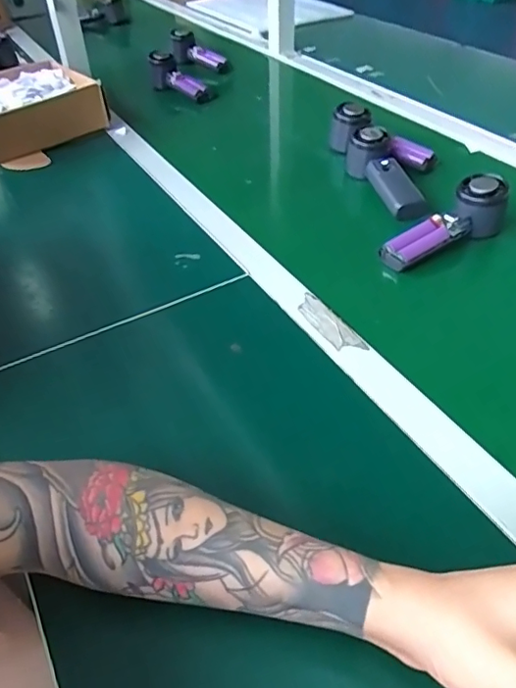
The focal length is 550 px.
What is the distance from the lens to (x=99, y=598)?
0.37m

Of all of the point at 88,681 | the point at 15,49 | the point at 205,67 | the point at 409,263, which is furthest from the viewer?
the point at 15,49

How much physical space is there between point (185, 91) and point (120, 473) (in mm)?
909

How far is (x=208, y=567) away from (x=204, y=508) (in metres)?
0.03

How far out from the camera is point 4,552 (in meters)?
0.31

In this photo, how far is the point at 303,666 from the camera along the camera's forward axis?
360mm

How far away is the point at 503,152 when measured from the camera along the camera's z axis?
81.5 cm

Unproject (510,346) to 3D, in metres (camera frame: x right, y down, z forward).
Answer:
(0.374, 0.005, 0.826)

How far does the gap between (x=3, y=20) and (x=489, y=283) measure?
1.45 meters

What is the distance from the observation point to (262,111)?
106.7 cm

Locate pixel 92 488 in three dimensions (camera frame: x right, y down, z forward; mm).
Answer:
(-101, 89, 329)

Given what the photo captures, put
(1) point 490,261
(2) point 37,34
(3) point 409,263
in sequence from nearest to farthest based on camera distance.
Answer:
(3) point 409,263 → (1) point 490,261 → (2) point 37,34

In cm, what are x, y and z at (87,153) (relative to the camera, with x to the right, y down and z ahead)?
(-26.8, -29.9, 86.3)

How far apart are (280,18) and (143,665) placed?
1.15 meters

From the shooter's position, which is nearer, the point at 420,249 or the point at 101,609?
the point at 101,609

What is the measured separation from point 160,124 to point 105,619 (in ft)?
3.19

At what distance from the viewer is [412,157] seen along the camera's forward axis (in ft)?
2.53

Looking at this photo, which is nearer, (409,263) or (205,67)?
(409,263)

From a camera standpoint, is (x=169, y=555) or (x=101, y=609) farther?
(x=101, y=609)

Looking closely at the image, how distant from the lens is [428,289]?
0.78 m

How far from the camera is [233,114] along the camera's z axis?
1104 mm

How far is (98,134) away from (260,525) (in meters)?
0.79

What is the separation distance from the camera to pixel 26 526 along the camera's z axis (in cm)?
31.5
